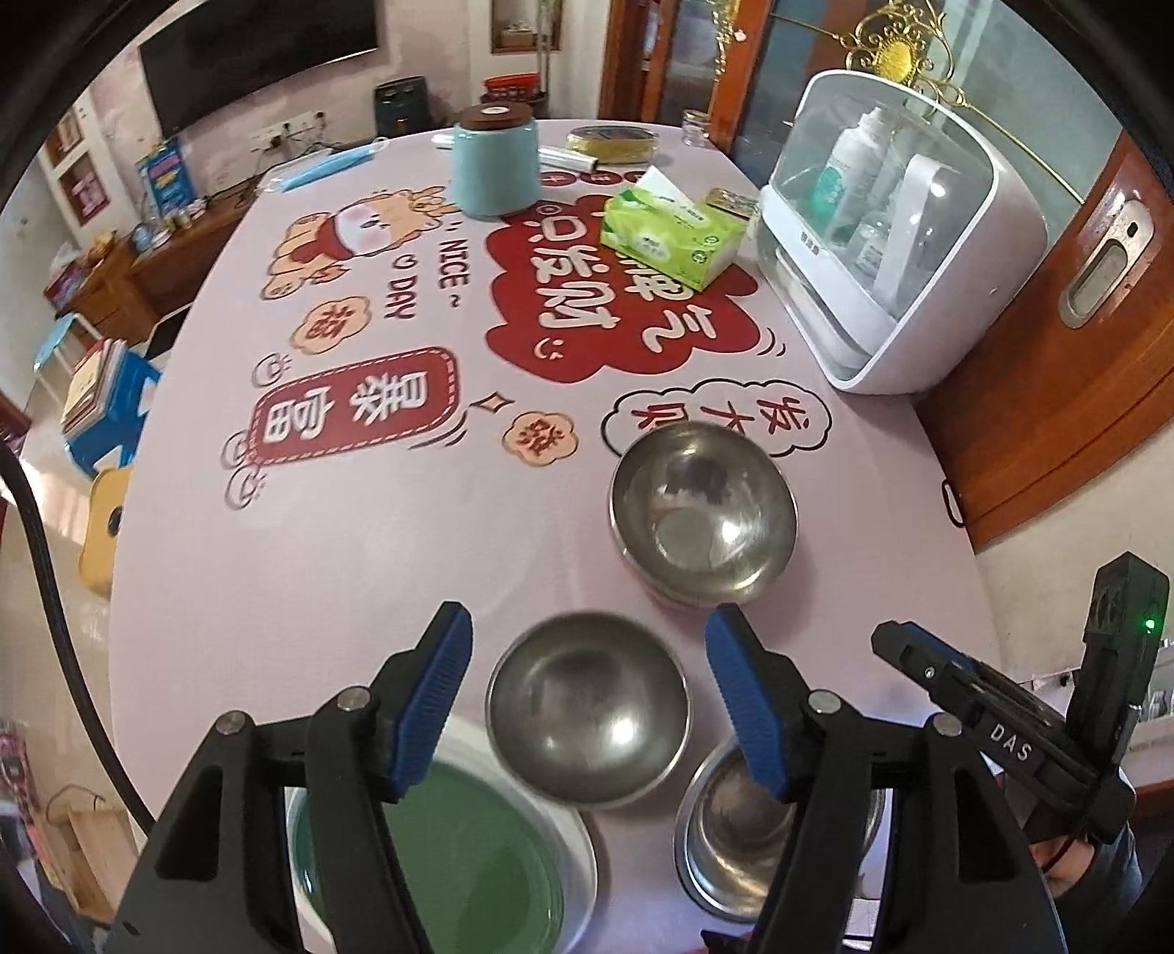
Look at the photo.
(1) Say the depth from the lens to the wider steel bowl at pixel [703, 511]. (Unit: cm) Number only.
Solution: 28.1
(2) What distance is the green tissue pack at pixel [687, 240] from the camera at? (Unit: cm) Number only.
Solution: 39.4
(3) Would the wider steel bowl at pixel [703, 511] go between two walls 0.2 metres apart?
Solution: yes
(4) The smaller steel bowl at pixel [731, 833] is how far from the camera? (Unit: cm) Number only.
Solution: 23.2
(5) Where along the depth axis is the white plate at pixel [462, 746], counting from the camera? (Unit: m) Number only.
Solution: 0.235
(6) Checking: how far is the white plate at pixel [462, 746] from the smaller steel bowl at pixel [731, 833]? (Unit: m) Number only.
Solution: 0.189
